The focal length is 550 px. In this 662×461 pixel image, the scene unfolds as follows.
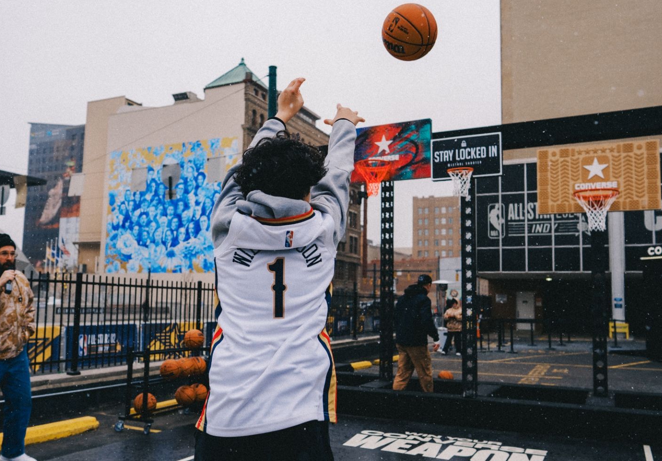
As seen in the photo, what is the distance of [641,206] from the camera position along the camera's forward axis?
59.5ft

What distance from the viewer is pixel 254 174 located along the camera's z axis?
2.08 meters

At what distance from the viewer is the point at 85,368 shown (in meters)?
10.6

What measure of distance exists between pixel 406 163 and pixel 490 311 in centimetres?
2559

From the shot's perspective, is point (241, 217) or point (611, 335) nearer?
point (241, 217)

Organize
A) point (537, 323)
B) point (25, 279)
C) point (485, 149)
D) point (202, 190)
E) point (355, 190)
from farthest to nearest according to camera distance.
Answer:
1. point (202, 190)
2. point (537, 323)
3. point (355, 190)
4. point (485, 149)
5. point (25, 279)

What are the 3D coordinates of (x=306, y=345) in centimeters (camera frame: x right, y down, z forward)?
(-9, 41, 196)

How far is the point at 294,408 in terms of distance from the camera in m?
1.85

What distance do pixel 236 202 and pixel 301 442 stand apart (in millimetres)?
919

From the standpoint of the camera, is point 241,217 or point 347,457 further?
point 347,457

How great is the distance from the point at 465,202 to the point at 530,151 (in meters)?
24.9

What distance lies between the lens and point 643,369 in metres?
16.0

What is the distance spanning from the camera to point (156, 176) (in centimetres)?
4748

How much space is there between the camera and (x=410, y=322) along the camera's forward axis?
9097 mm

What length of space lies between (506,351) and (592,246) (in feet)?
44.2

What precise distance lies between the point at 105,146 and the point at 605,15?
4767cm

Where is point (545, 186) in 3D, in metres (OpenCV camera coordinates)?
(7.83, -1.61, 20.45)

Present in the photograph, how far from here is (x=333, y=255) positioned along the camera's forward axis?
6.96ft

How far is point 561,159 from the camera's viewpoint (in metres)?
20.0

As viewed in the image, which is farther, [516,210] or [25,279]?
[516,210]

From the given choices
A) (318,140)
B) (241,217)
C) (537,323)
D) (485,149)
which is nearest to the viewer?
(241,217)

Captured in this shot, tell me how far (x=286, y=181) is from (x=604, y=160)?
17.0m

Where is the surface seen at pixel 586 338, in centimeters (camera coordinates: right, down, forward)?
(1358, 576, 2971)
